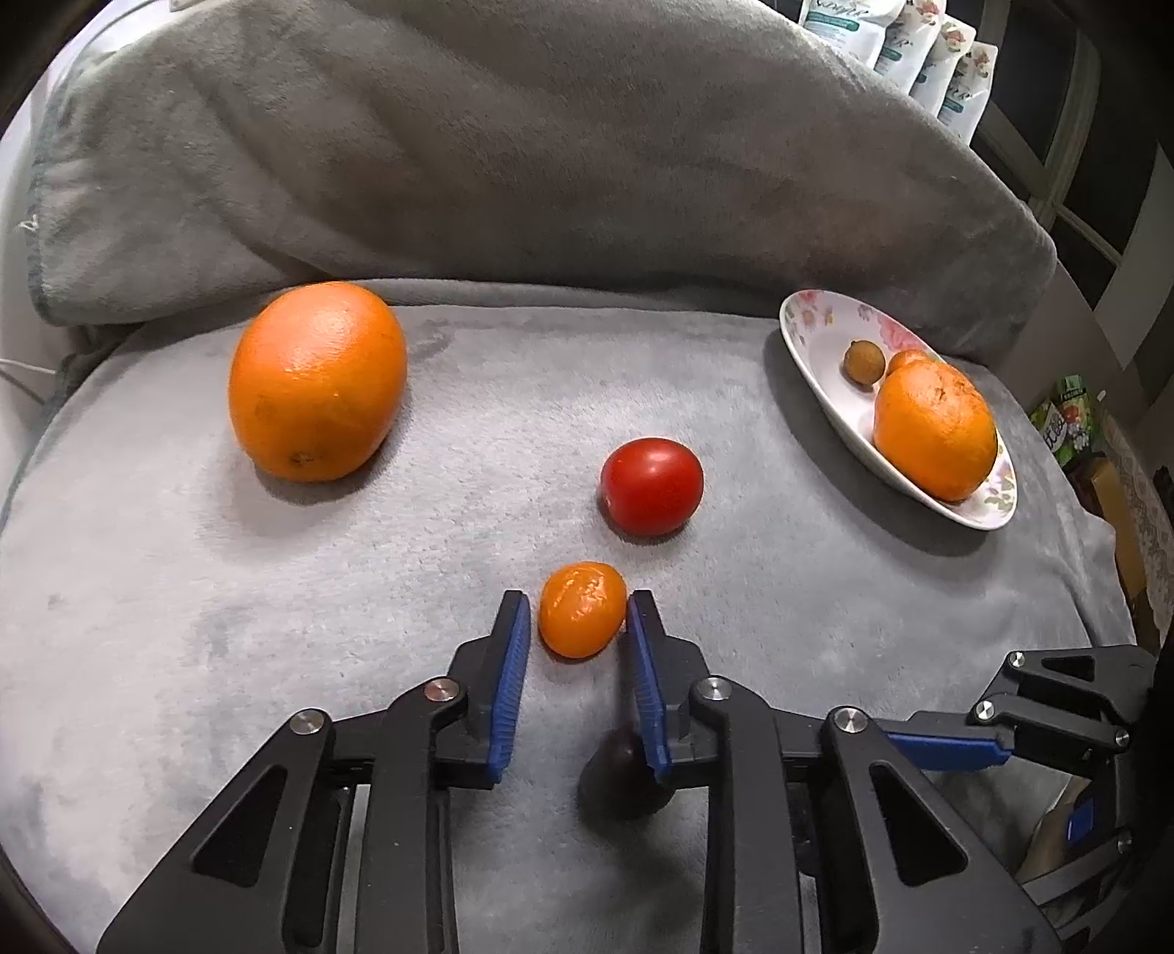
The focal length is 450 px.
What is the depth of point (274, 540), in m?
0.123
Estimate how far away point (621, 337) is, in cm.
21.4
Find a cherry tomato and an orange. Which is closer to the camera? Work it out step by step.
Cherry tomato: at (654, 481), depth ≈ 13.3 cm
Orange: at (320, 365), depth ≈ 11.0 cm
Depths: 11.0 < 13.3
Closer: orange
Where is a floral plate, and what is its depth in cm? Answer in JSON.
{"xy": [821, 323], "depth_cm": 23.2}
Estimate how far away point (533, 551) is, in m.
0.139
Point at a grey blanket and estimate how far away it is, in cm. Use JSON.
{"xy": [356, 604], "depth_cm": 11.8}
